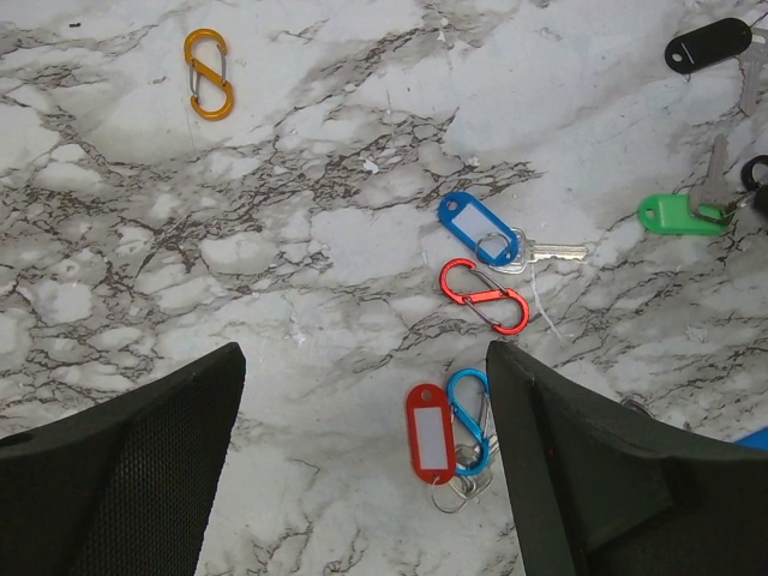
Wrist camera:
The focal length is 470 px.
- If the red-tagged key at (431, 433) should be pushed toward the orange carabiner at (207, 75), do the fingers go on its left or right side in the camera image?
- right
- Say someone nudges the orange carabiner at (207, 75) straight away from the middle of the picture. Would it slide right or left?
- left
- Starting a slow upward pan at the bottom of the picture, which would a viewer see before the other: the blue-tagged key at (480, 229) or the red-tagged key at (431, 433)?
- the red-tagged key
